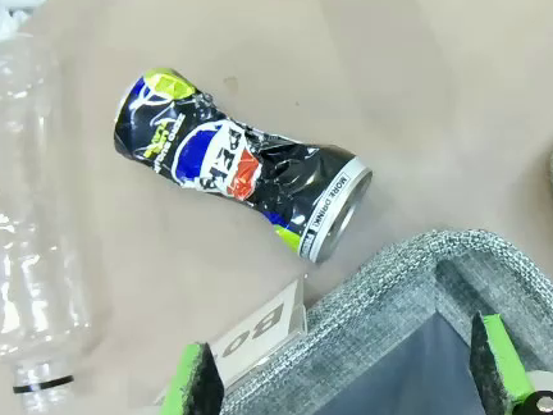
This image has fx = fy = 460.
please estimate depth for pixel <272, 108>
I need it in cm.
26.6 centimeters
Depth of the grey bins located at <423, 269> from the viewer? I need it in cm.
16.7 centimeters
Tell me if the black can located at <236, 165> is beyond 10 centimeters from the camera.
Yes
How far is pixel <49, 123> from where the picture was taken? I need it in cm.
30.2 centimeters
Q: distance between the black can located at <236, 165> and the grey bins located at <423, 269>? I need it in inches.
4.0 inches
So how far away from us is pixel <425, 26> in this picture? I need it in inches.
9.8 inches
